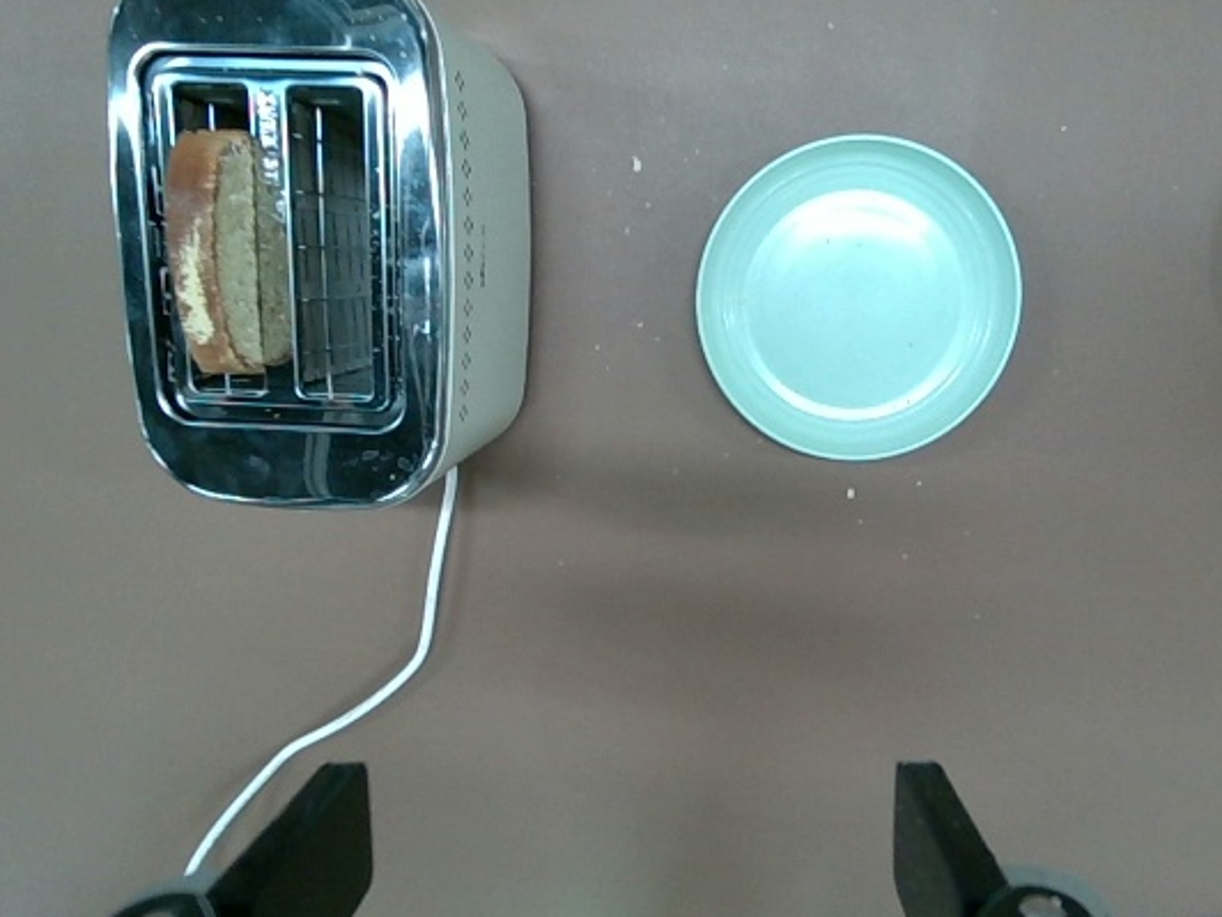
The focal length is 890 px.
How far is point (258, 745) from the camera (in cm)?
65.8
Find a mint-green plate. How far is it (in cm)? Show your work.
Location: (860, 274)
Endpoints: (697, 297), (1021, 297)
Apparent size = 1021 - 697 = 324 px
True size ≈ 19.9 cm
Distance = focal length * true size / apparent size = 890 * 19.9 / 324 = 54.7 cm
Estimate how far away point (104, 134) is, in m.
0.57
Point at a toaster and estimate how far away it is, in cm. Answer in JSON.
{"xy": [387, 122], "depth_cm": 38.8}
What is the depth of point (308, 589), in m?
0.63
